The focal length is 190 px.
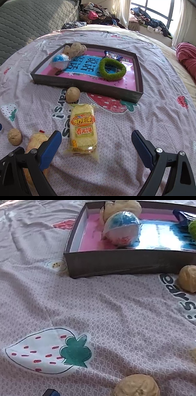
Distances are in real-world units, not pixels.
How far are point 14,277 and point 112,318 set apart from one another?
0.15 meters

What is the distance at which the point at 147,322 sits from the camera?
0.17m

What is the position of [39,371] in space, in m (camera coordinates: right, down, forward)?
(-0.048, 0.054, 0.134)

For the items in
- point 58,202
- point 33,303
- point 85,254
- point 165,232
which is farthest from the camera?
point 58,202

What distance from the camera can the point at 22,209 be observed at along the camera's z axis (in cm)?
52.0

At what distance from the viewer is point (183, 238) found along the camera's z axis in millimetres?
295

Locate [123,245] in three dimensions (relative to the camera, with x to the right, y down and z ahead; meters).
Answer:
(0.034, -0.077, 0.265)

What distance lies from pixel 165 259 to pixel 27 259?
20.1 cm

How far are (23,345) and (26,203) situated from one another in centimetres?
59.8

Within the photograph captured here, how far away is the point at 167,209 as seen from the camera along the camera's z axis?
376mm

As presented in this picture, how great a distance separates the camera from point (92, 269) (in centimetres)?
23.3

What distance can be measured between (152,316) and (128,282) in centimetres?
6.1

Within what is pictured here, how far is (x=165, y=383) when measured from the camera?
11.8cm

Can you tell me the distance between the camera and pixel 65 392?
0.12 m

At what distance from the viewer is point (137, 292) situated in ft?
0.67

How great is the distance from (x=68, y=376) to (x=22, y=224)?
1.338 ft

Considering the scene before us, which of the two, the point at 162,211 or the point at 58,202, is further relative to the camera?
the point at 58,202

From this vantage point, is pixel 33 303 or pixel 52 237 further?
pixel 52 237

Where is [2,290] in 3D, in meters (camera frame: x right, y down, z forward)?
(-0.125, -0.016, 0.224)

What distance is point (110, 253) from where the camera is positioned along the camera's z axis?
0.714 ft

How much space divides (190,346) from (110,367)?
0.227ft

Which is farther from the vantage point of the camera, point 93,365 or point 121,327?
point 121,327

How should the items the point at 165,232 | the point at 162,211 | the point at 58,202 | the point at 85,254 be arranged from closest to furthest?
the point at 85,254 < the point at 165,232 < the point at 162,211 < the point at 58,202
